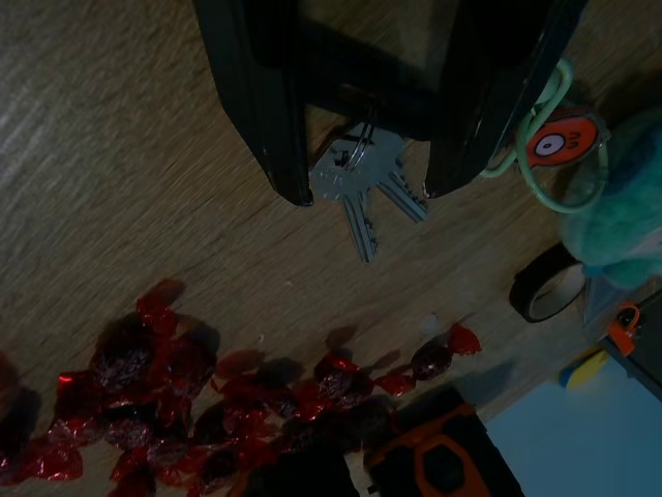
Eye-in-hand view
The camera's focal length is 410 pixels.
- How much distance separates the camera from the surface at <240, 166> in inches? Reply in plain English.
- It's roughly 4.5 inches from the lens.
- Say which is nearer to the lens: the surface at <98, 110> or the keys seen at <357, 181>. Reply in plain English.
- The surface at <98, 110>.
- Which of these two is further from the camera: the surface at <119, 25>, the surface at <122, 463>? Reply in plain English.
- The surface at <122, 463>, it's more distant.
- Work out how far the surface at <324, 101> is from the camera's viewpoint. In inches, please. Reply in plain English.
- Roughly 4.2 inches from the viewpoint.
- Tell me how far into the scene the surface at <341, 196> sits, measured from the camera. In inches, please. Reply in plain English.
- Roughly 5.1 inches from the viewpoint.
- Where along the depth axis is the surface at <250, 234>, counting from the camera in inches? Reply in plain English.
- I'd estimate 5.1 inches.
